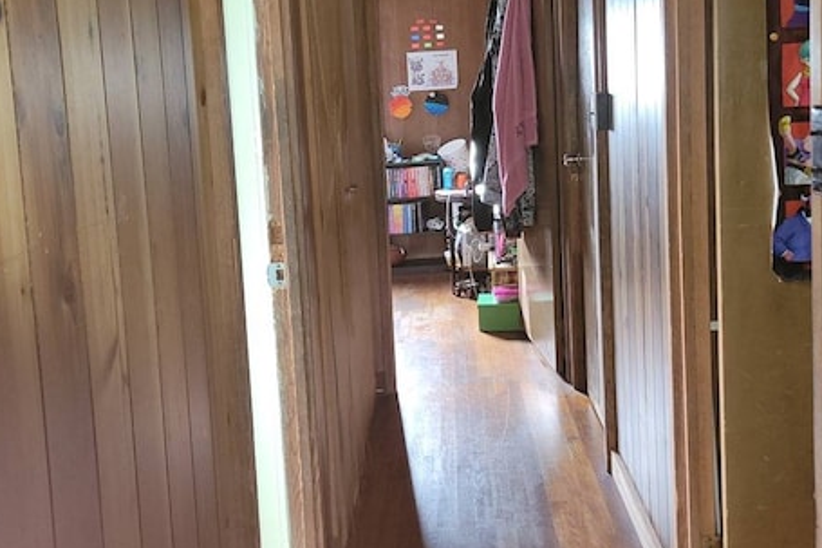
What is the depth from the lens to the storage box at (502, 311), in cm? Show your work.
Edge pixels: (477, 313), (521, 314)
Physical size parallel to the image plane ~ 24.3 cm
Apparent size = sqrt((521 - 477)**2 + (314 - 313)**2) = 44 px
Focal length ~ 820 px
Distance from the camera = focal length * physical size / apparent size = 820 * 24.3 / 44 = 452.9 cm
